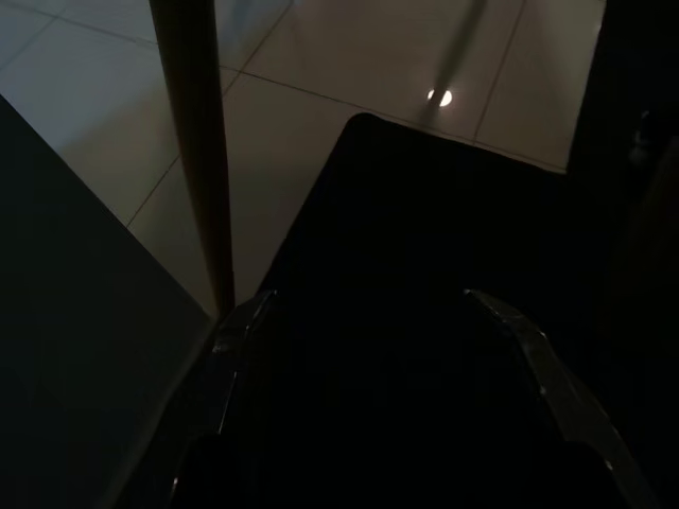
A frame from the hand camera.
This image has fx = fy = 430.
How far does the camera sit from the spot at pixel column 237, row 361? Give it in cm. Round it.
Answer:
8 cm
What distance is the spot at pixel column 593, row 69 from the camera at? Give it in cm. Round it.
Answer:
100 cm
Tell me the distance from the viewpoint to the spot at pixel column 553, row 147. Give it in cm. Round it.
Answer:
90 cm
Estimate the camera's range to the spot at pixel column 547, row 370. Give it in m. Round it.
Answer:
0.08 m
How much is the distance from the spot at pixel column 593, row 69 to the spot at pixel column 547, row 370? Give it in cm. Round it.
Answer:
117 cm
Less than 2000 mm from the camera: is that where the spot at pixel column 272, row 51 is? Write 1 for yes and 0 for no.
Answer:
1
